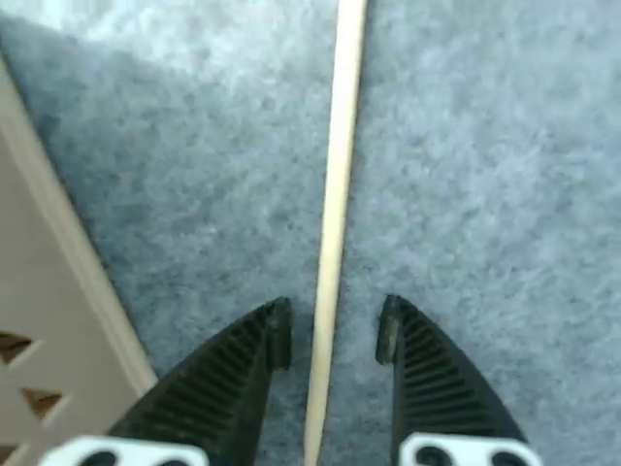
Q: If I'm looking through this camera, how far away is the spot at x=118, y=86? A rough figure will do.
A: Around 5 in.
Q: How far is the spot at x=163, y=22 from where the picture was taken? A rough figure will do.
A: 5 in from the camera.
Q: i need the depth for the spot at x=358, y=206
A rough figure will do.
A: The camera is 5 in from the spot at x=358, y=206.
Q: What's the camera depth reading for the spot at x=485, y=395? A rough figure will do.
A: Roughly 4 in from the viewpoint.
Q: What's the distance between the spot at x=118, y=86 and the spot at x=436, y=426? A rough figure will do.
A: Roughly 5 in in a straight line.
Q: How far is the spot at x=357, y=233 from where the picture was taken? A rough figure will do.
A: Approximately 5 in.
Q: I'm trying to figure out if the spot at x=436, y=426 or the spot at x=207, y=83 is closer to the camera. Which?
A: Going with the spot at x=436, y=426.
